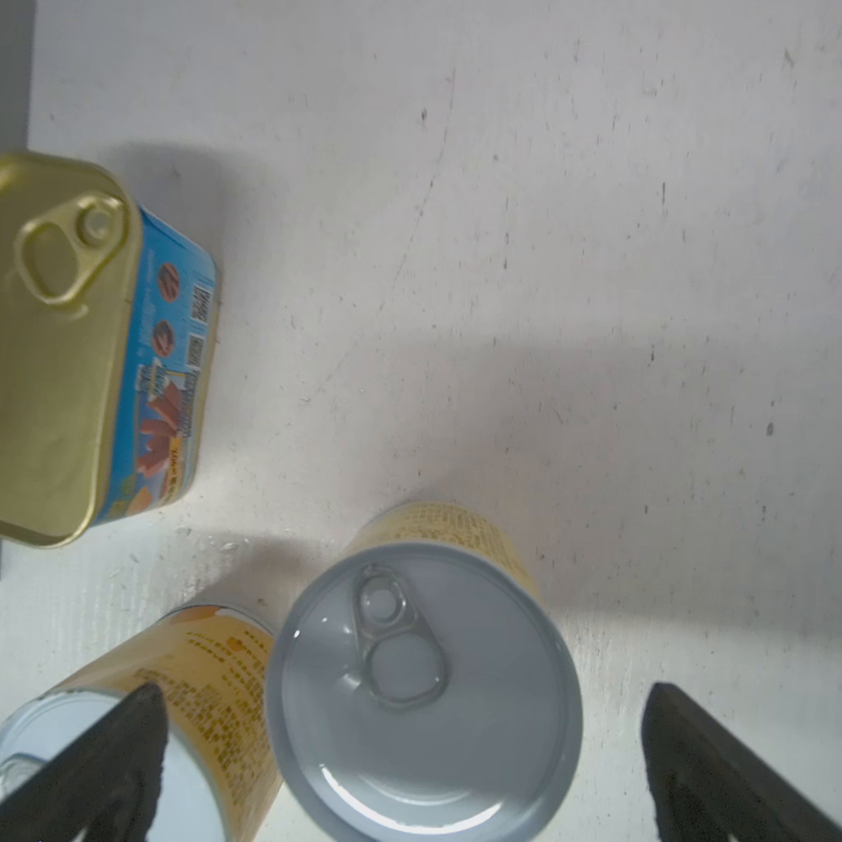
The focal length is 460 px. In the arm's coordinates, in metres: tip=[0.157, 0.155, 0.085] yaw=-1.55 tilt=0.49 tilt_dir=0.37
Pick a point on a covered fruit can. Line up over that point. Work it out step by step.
Covered fruit can: pixel (426, 693)
Going straight down, the gripper lands at: (407, 680)
Offset right in the image ~ 0.004 m
Offset up in the image ~ -0.002 m
Image right, in the arm's axes = (cos(yaw), sin(yaw)) = (cos(-1.55), sin(-1.55)) = (0.021, -1.000)
Image up, in the arm's axes = (-sin(yaw), cos(yaw)) = (1.000, 0.021)
Move = offset right * image right + offset up * image up = 0.004 * (0.021, -1.000) + (-0.002) * (1.000, 0.021) = (-0.002, -0.004) m
New position = tip + move = (0.157, 0.155) + (-0.002, -0.004) = (0.155, 0.151) m
Distance to move = sqrt((-0.002)**2 + (-0.004)**2) = 0.004 m
Lined up before moving (within 0.02 m)? 0.004 < 0.02, so yes
